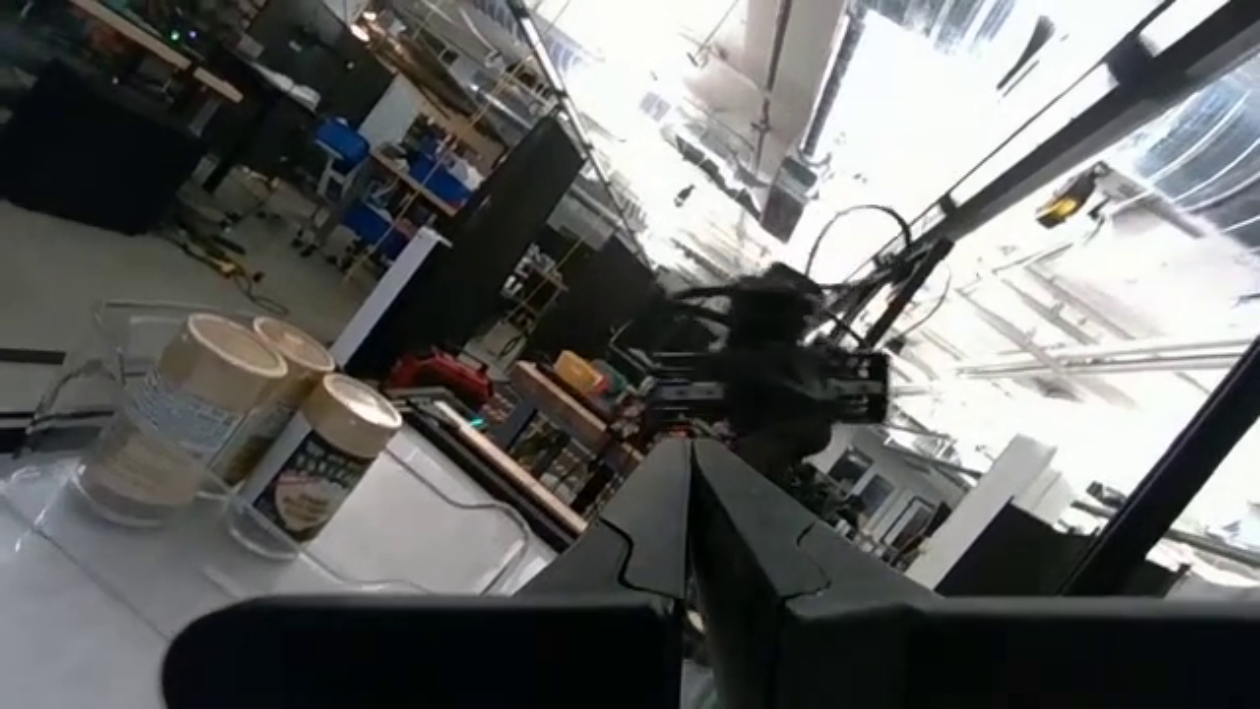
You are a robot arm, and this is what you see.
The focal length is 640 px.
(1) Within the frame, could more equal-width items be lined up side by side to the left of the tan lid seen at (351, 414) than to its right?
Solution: No.
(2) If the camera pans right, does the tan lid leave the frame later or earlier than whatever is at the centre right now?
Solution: Earlier.
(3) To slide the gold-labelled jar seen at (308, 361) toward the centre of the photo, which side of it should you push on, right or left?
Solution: Left.
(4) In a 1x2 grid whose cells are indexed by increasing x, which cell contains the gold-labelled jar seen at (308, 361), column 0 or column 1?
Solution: Column 0.
